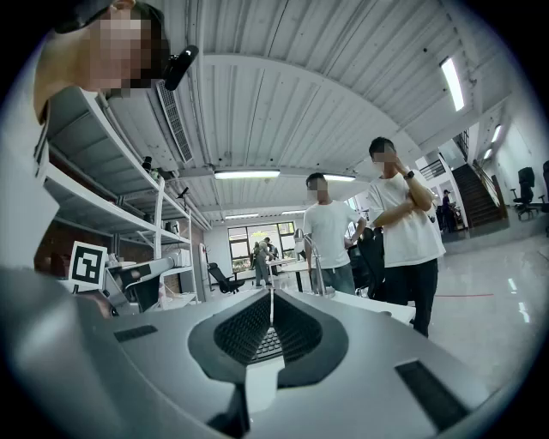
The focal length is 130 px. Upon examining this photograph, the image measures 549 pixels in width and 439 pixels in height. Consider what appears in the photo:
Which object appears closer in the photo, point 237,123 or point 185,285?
point 237,123

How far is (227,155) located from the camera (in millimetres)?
2193

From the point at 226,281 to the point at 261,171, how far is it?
8.348ft

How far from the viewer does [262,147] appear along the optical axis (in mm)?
2154

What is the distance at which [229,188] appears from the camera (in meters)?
3.309

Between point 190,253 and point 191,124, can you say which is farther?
point 190,253

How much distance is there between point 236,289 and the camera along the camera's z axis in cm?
291.8

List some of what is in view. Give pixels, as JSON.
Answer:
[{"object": "keyboard", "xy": [268, 343]}]

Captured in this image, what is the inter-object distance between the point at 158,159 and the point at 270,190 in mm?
2937

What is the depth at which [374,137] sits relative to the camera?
201.8 cm

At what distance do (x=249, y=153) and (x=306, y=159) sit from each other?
1300 mm

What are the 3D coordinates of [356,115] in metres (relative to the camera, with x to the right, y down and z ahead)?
(1.397, -1.834, 1.548)

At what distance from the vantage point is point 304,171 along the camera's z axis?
9.790 ft

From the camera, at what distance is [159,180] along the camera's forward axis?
1.094m

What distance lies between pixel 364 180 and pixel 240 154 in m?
3.763

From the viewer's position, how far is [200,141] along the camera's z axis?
67.57 inches

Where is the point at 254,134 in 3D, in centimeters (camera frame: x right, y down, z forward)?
(-29.3, -148.4, 184.6)

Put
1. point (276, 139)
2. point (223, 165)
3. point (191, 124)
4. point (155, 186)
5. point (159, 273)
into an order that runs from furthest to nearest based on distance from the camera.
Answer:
point (223, 165), point (276, 139), point (191, 124), point (155, 186), point (159, 273)
